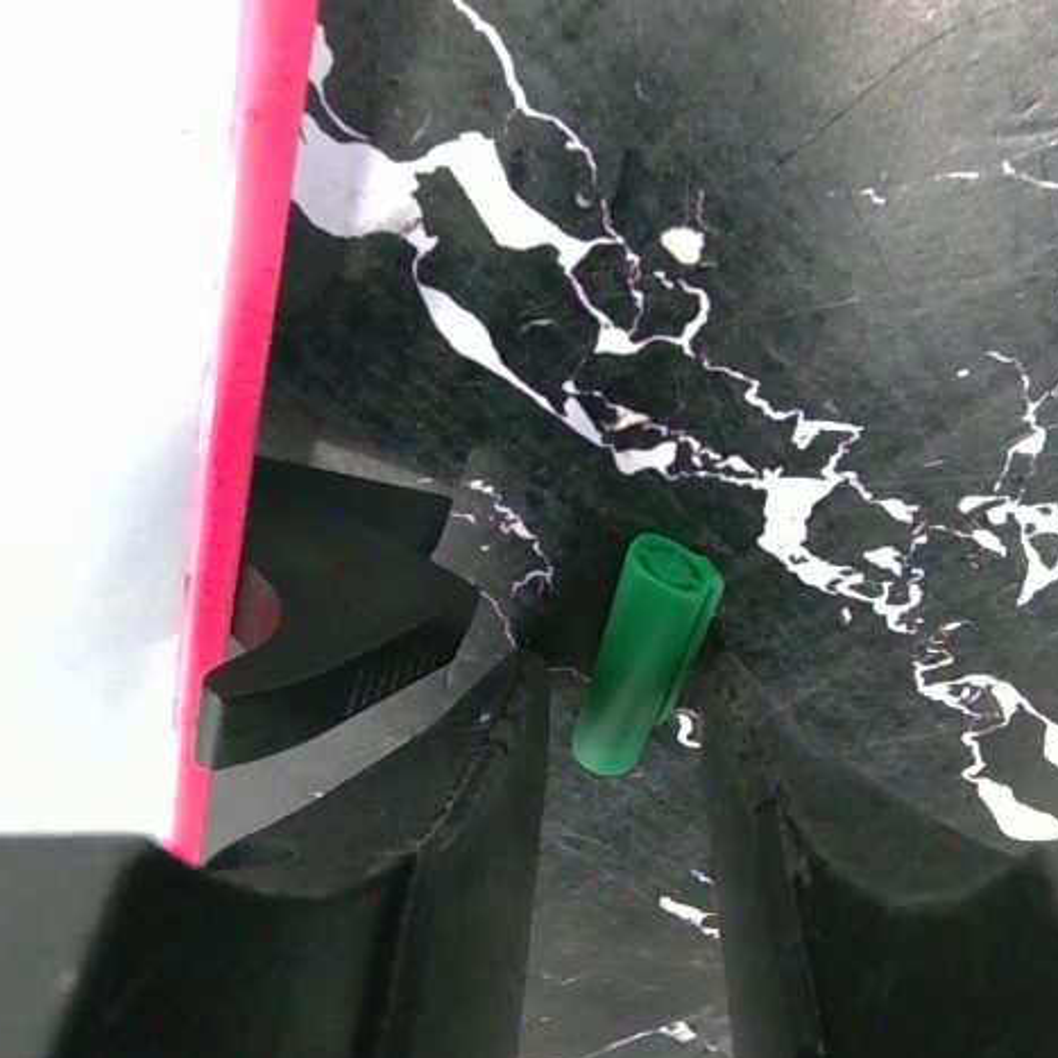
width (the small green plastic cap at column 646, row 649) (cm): 1.3
